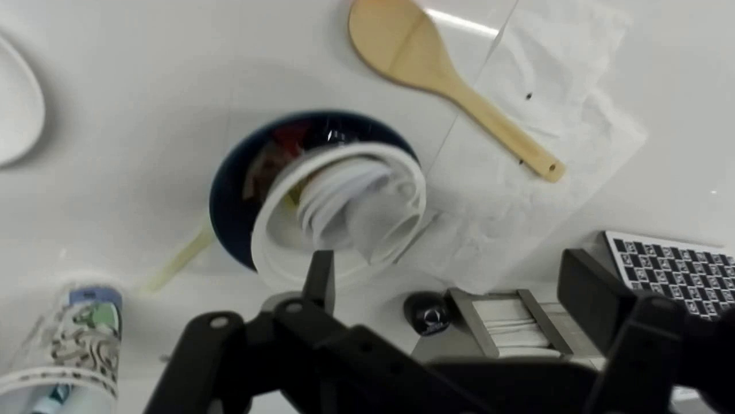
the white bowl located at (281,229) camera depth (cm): 35.4
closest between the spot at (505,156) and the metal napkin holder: spot at (505,156)
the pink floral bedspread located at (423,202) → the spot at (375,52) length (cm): Not in frame.
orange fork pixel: Not in the image.
